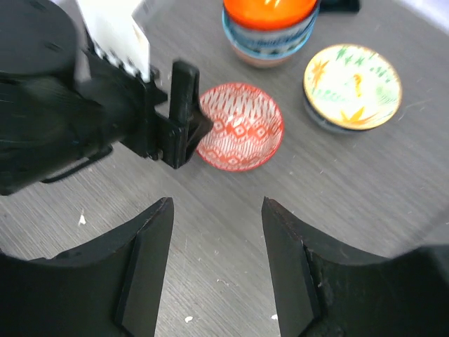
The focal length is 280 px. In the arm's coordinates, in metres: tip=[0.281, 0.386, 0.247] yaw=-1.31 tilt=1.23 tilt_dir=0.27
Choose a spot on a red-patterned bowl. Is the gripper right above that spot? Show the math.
Red-patterned bowl: at (245, 136)
Spot straight below the gripper: (220, 244)
Gap right in the image ≈ 0.034 m
Gap up in the image ≈ 0.144 m
Image right, in the arm's axes = (cos(yaw), sin(yaw)) = (cos(-1.31), sin(-1.31)) = (0.258, -0.966)
Image up, in the arm's axes = (-sin(yaw), cos(yaw)) = (0.966, 0.258)
Move = gap right · image right + gap up · image up = 0.034 · (0.258, -0.966) + 0.144 · (0.966, 0.258) = (0.148, 0.004) m
Target = tip + move = (0.281, 0.386) + (0.148, 0.004) = (0.429, 0.390) m
Distance to move = √(0.148² + 0.004²) = 0.148 m
Lined up (within 0.02 m)? 0.148 ≥ 0.02, so no
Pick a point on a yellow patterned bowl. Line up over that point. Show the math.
Yellow patterned bowl: at (353, 88)
Spot straight below the gripper: (220, 244)
Gap right in the image ≈ 0.186 m
Gap up in the image ≈ 0.209 m
Image right, in the arm's axes = (cos(yaw), sin(yaw)) = (cos(-1.31), sin(-1.31)) = (0.258, -0.966)
Image up, in the arm's axes = (-sin(yaw), cos(yaw)) = (0.966, 0.258)
Move = gap right · image right + gap up · image up = 0.186 · (0.258, -0.966) + 0.209 · (0.966, 0.258) = (0.250, -0.126) m
Target = tip + move = (0.281, 0.386) + (0.250, -0.126) = (0.531, 0.260) m
Distance to move = √(0.250² + (-0.126)²) = 0.280 m
Lined up already (within 0.02 m)? 0.280 ≥ 0.02, so no
